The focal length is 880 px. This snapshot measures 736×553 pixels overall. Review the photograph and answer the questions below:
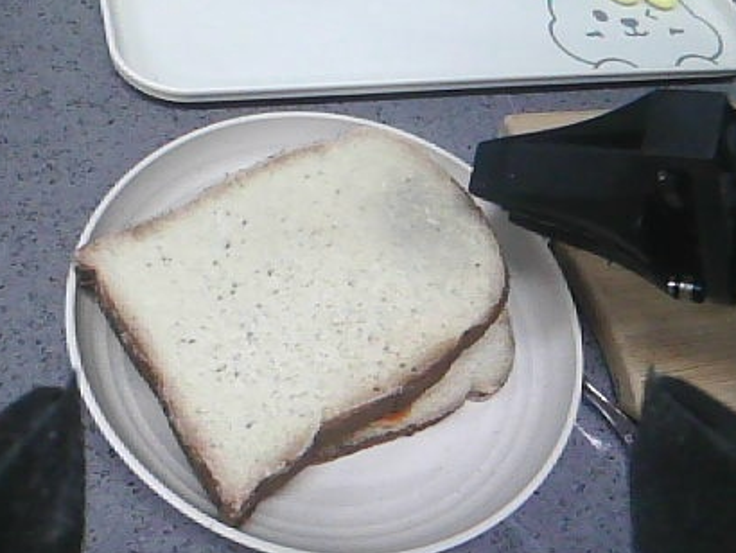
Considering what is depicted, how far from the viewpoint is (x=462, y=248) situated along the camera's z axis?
1.079 ft

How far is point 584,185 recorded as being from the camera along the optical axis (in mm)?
284

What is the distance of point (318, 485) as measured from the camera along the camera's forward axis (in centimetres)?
31.9

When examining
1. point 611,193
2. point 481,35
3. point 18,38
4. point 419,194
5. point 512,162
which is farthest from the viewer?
point 481,35

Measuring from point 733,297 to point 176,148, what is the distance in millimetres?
219

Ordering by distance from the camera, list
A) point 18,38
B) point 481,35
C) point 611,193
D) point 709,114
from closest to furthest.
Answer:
1. point 709,114
2. point 611,193
3. point 18,38
4. point 481,35

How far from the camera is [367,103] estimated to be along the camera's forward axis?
0.441m

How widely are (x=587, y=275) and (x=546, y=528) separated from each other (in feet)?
0.369

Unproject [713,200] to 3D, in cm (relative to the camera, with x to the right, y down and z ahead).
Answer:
(9.4, -2.1, 24.2)

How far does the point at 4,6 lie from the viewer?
42.2 centimetres

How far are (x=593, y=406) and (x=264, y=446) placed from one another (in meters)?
0.151

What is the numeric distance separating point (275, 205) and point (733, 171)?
15.8cm

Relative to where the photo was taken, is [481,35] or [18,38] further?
[481,35]

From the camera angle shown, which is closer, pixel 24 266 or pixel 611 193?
pixel 611 193

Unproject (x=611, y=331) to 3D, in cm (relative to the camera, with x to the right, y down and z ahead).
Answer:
(10.2, 2.3, 37.4)

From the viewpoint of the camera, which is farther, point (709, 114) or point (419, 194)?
point (419, 194)

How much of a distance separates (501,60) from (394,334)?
23.1 cm

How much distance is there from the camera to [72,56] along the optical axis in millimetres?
413

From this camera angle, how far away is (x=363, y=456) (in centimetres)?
33.0

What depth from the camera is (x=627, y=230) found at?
27.4 centimetres

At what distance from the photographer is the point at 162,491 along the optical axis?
279 millimetres

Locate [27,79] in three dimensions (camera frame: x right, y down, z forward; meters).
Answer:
(-0.156, -0.090, 0.399)

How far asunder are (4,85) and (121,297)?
0.506 feet
